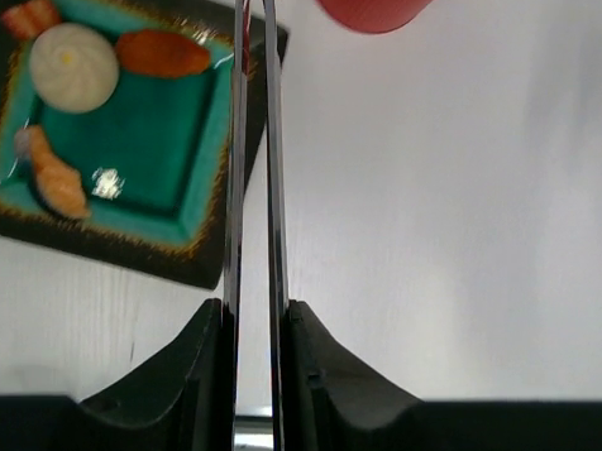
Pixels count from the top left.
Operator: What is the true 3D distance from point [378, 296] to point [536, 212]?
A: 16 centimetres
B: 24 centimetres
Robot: A
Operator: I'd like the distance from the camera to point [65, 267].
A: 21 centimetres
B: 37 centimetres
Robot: B
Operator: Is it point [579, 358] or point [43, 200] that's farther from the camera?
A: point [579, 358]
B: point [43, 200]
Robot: A
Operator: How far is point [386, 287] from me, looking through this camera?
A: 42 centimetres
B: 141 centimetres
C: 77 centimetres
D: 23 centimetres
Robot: A
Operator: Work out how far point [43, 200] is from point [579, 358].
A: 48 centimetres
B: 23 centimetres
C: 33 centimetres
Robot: A
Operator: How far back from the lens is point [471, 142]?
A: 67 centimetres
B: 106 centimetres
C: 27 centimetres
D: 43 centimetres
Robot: D
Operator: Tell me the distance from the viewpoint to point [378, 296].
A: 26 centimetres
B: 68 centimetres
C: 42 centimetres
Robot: C
